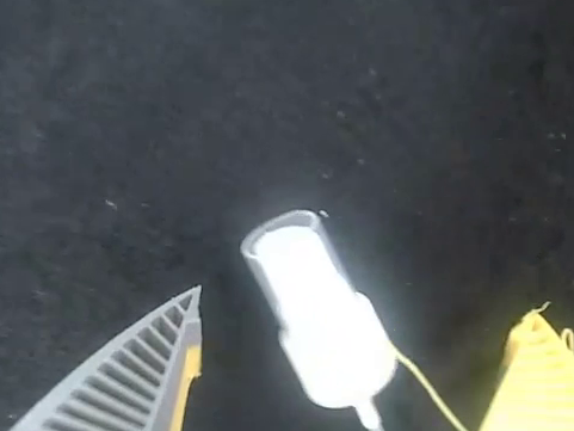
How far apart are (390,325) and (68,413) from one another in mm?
78

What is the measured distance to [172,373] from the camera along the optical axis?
0.102 m

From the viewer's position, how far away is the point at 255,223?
4.83 inches

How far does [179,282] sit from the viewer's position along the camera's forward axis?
0.417 ft

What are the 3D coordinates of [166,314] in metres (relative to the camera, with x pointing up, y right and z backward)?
(-0.021, -0.026, -0.117)

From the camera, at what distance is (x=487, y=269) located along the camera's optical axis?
132mm

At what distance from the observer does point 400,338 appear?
0.451 ft

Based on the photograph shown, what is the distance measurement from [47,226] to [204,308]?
41 mm

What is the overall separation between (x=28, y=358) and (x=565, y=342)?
135 mm

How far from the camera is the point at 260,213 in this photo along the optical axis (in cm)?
12.2

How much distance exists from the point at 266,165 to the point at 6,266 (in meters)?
0.065

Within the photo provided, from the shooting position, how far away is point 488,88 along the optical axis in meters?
0.118

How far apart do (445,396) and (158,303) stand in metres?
0.079

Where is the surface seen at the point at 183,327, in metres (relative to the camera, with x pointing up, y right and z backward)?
(-0.023, -0.022, -0.113)

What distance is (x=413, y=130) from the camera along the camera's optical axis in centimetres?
12.0

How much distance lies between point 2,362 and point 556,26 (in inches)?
5.79

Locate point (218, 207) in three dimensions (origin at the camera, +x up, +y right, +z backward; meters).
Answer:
(0.002, -0.015, -0.121)

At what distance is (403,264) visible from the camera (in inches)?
5.11
